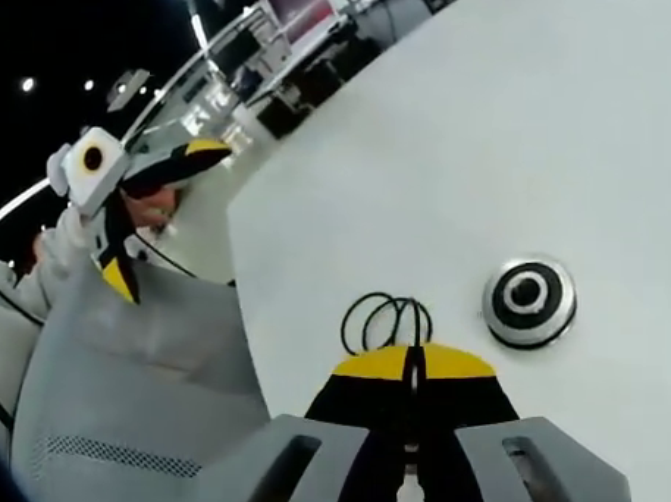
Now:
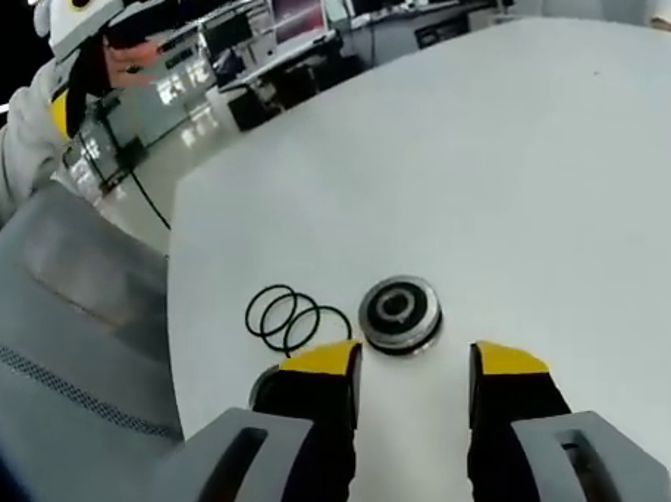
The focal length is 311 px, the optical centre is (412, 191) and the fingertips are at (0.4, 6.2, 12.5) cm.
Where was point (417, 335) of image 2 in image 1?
[556, 323]
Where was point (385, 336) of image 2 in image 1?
[520, 331]
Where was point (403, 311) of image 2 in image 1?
[536, 299]
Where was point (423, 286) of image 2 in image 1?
[553, 265]
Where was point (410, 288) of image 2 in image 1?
[539, 269]
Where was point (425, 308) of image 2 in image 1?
[560, 292]
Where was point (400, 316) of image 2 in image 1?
[533, 305]
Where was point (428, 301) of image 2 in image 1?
[561, 282]
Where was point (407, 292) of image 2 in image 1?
[536, 275]
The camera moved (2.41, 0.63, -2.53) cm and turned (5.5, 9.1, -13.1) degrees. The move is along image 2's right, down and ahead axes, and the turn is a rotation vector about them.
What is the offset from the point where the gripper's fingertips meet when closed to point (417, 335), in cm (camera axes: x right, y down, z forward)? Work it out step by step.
In image 1: (556, 323)
Lens distortion: too large to triangulate
Estimated depth ≈ 13.3 cm
Right of the camera ≈ 0.2 cm
Down from the camera ≈ 6.7 cm
From the fingertips = (right, down, depth) - fingertips = (0.2, 6.7, 13.3) - (0.4, 6.2, 12.5) = (-0.2, 0.5, 0.8) cm
Would the fingertips close on that exact spot? maybe
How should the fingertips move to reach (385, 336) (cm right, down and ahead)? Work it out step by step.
In image 1: (520, 331)
Lens distortion: too large to triangulate
Estimated depth ≈ 13.5 cm
Right of the camera ≈ -1.3 cm
Down from the camera ≈ 6.9 cm
From the fingertips = (right, down, depth) - fingertips = (-1.3, 6.9, 13.5) - (0.4, 6.2, 12.5) = (-1.7, 0.7, 1.0) cm
Would the fingertips close on that exact spot? maybe
